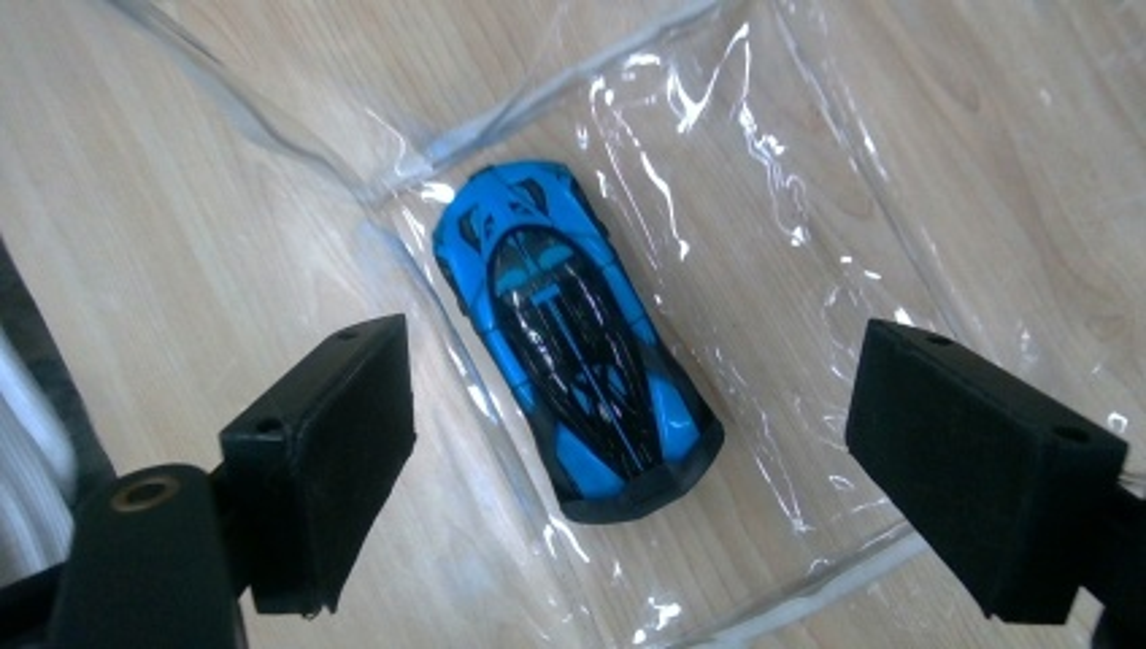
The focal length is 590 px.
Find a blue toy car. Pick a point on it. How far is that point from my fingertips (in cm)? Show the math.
Where the fingertips would meet: pixel (618, 358), depth ~ 11.2 cm
Blue toy car: pixel (625, 425), depth ~ 22.4 cm
Ahead = object depth - fingertip depth = 22.4 - 11.2 = 11.2 cm
Right of the fingertips ~ 1.2 cm
Down from the fingertips ~ 3.2 cm
Straight-line distance = sqrt(ahead**2 + right**2 + down**2) = sqrt(11.2**2 + 1.2**2 + 3.2**2) = 11.7 cm
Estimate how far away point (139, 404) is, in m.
0.266
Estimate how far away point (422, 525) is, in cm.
25.6
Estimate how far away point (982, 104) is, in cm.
25.1
